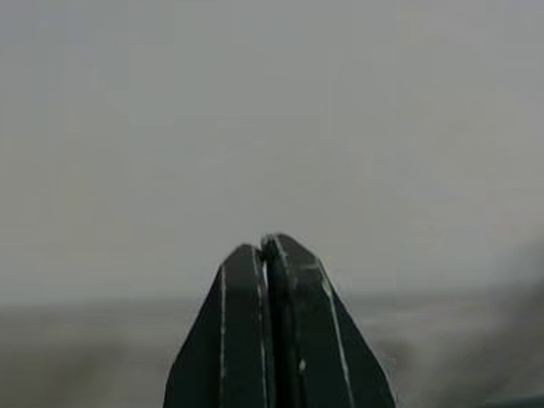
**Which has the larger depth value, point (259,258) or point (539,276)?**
point (539,276)

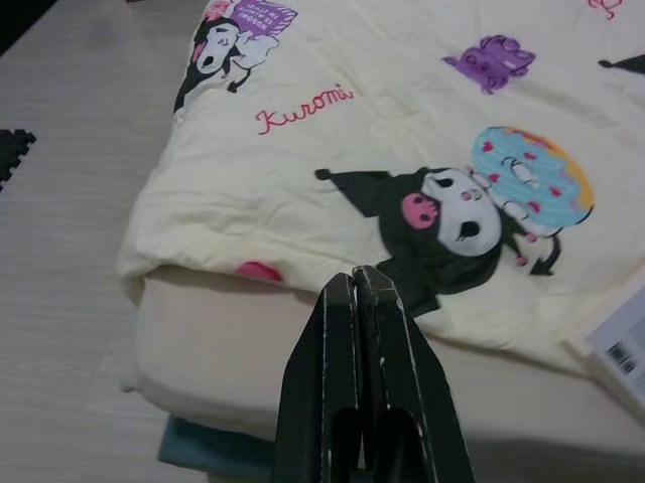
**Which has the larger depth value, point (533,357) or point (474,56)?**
point (474,56)

